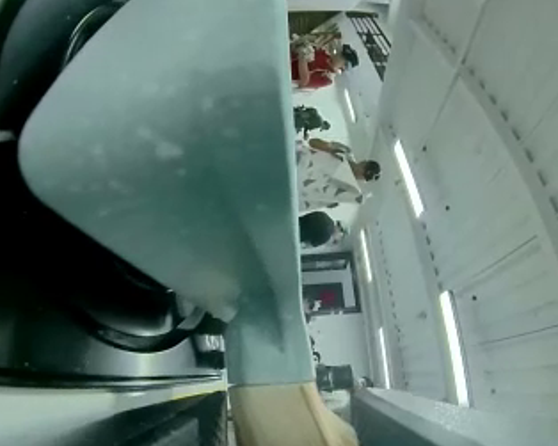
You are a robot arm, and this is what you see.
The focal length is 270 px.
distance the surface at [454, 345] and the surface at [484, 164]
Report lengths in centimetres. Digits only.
180.6
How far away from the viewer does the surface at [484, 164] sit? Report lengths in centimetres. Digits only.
222.7
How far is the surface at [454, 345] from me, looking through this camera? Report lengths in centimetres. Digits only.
217.9
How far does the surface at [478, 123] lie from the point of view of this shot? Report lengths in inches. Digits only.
87.5
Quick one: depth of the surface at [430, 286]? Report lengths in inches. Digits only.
124.3
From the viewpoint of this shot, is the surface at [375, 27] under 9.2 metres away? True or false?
True
